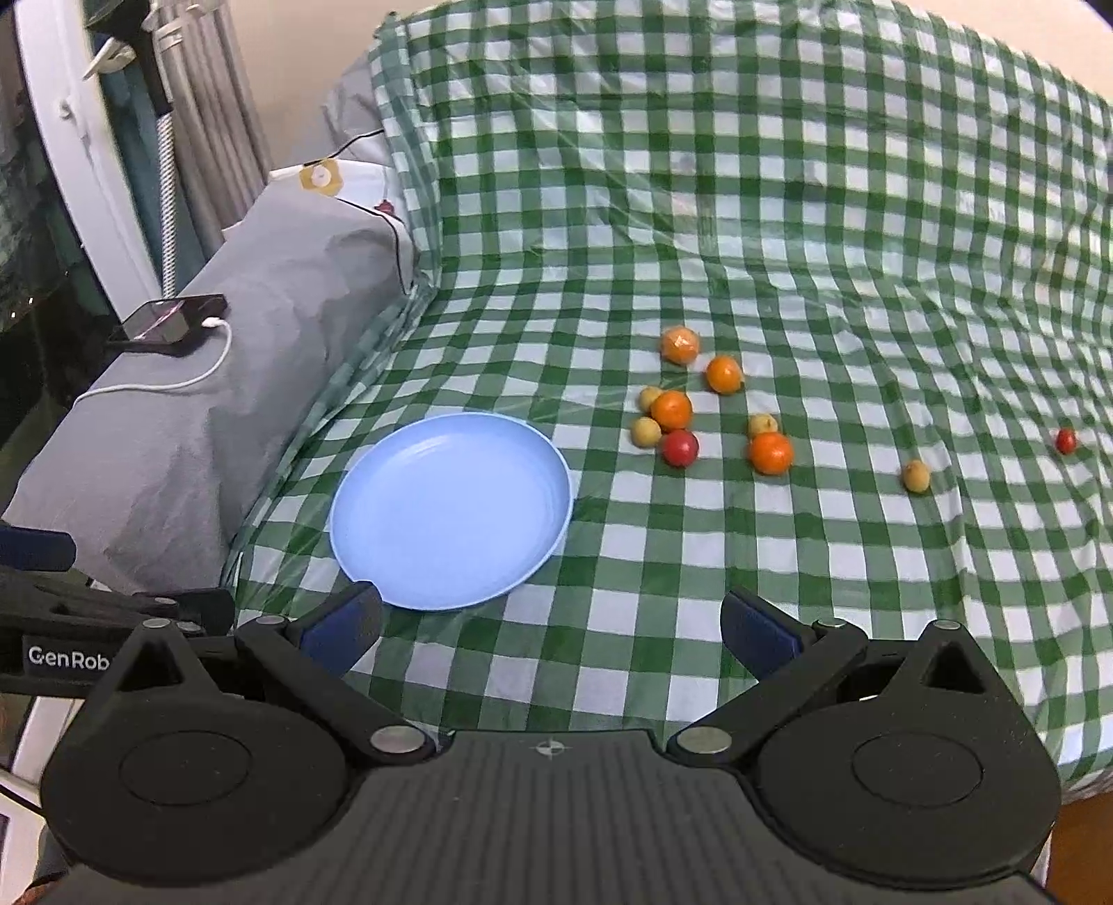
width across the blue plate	197mm
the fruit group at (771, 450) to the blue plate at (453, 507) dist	267mm
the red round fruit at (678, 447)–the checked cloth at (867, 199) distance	480mm
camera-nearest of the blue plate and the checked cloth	the blue plate
